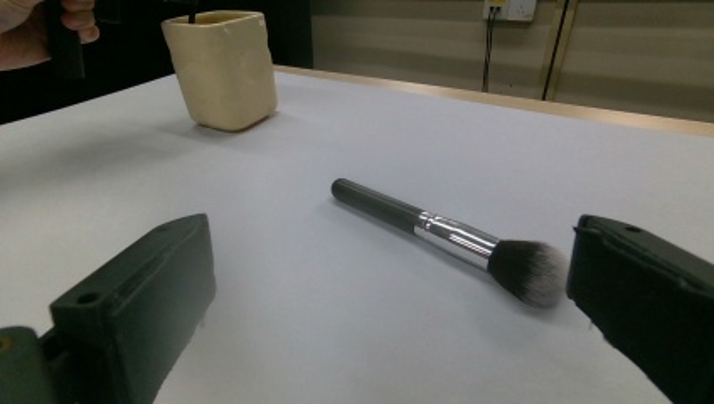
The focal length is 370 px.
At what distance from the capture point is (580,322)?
179mm

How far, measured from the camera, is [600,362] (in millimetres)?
162

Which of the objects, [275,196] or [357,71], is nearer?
[275,196]

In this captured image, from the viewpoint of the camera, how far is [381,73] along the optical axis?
1652mm

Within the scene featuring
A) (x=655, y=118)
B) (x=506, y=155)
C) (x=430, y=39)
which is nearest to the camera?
(x=506, y=155)

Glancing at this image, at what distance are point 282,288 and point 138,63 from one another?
3.114 feet

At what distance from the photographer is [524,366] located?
0.536 feet

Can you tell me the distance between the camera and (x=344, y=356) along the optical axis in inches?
6.80

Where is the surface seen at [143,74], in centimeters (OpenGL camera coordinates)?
(-54.2, 32.3, -92.7)

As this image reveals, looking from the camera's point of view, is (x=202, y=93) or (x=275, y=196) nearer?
(x=275, y=196)

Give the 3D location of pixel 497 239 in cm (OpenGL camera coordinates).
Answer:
(8.0, -2.2, -20.6)

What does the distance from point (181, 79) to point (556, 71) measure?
4.438 ft

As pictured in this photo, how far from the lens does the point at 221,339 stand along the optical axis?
0.184m

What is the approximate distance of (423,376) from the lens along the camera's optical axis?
162 millimetres

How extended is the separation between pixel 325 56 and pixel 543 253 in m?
1.747

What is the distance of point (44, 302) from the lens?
0.210m

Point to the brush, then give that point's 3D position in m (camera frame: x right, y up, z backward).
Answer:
(438, 229), at (0.050, -0.017, -0.223)

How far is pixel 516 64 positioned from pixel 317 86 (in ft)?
3.694
